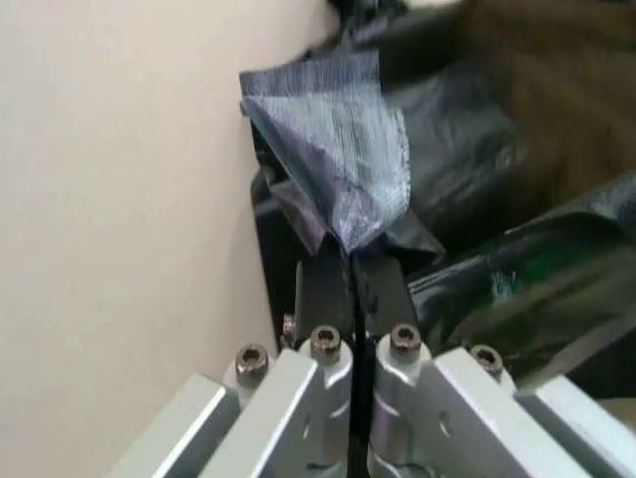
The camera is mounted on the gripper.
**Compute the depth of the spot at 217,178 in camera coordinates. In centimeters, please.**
36.0 cm or so.

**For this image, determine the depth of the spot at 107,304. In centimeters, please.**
Maybe 34.1 cm.

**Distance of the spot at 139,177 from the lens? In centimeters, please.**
Roughly 33.4 cm from the viewpoint.

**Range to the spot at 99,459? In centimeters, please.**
About 36.3 cm from the camera.

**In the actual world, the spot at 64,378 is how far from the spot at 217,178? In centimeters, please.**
20.4 cm or so.

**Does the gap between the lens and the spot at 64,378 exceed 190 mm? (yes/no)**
yes

